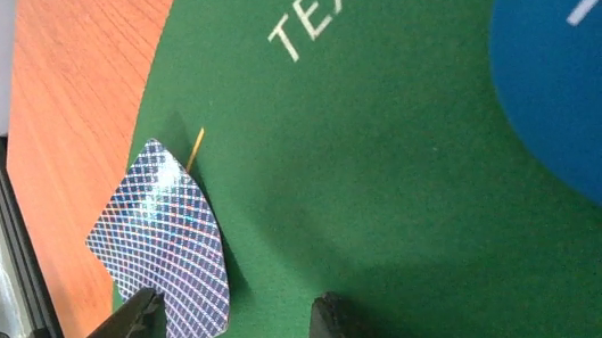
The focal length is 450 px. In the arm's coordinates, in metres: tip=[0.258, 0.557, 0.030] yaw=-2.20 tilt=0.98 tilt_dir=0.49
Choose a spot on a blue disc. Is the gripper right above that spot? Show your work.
Blue disc: at (547, 13)
Going straight down, the gripper lands at: (294, 291)
Error right in the picture ≈ 0.050 m
Error up in the picture ≈ 0.054 m
Picture right, in the arm's axes = (cos(yaw), sin(yaw)) = (cos(-2.20), sin(-2.20)) = (-0.589, -0.808)
Picture up, in the arm's axes = (-sin(yaw), cos(yaw)) = (0.808, -0.589)
Move = error right × picture right + error up × picture up = 0.050 × (-0.589, -0.808) + 0.054 × (0.808, -0.589) = (0.014, -0.072) m
New position = tip + move = (0.258, 0.557) + (0.014, -0.072) = (0.272, 0.485) m
Length of the move = √(0.014² + (-0.072)²) = 0.073 m
Lined up (within 0.02 m)? 0.073 ≥ 0.02, so no
